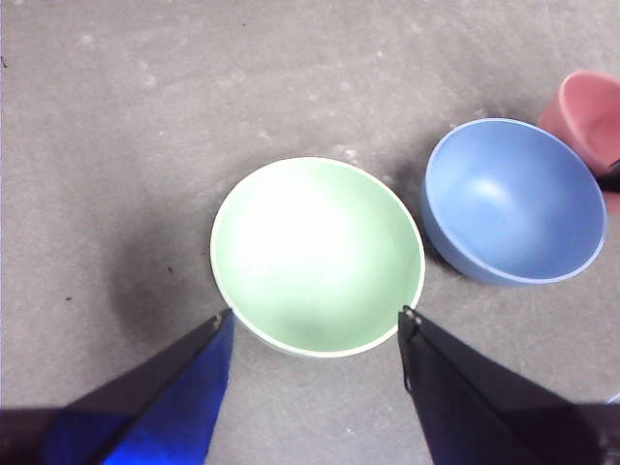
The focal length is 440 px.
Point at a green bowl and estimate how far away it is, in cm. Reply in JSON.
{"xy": [319, 258], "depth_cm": 37.6}
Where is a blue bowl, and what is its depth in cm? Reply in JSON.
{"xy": [512, 199], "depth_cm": 43.0}
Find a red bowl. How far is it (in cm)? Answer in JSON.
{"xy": [585, 112], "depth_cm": 43.4}
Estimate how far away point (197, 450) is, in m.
0.102
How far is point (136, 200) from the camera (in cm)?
38.4
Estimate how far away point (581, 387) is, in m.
0.375
